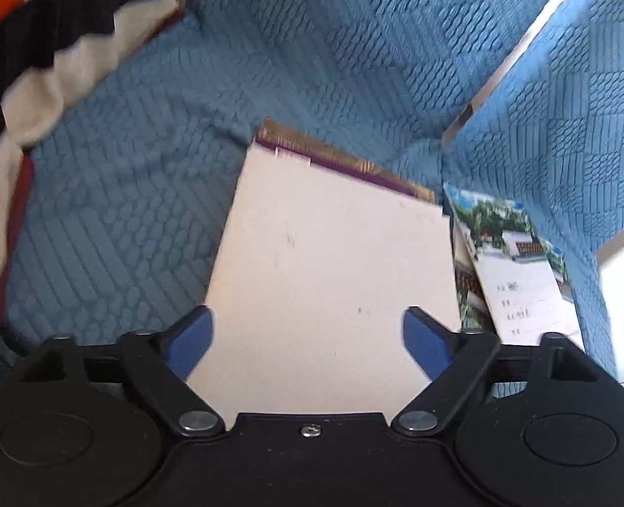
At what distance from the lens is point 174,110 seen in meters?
0.29

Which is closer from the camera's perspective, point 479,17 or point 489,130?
point 479,17

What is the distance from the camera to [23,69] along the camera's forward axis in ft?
0.57

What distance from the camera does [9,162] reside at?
0.17m

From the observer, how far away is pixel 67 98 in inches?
9.37

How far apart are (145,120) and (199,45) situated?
13.9 centimetres

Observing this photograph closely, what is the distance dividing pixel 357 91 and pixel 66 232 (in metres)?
0.33

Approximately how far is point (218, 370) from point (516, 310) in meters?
0.31

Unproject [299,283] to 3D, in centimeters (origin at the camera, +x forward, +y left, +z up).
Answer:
(22.1, 0.7, -1.8)

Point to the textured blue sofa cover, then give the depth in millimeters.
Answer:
(362,30), 357 millimeters

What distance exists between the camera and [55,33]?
0.18 m

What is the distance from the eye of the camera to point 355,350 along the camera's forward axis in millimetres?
215

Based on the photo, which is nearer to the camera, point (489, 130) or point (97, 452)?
point (97, 452)

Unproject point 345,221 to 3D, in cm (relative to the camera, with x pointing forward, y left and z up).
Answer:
(25.9, -2.3, 2.2)

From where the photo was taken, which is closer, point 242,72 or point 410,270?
point 410,270

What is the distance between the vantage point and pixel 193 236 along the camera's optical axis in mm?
251

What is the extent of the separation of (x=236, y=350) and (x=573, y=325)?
41.6 centimetres

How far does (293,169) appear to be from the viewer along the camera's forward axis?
0.27 meters
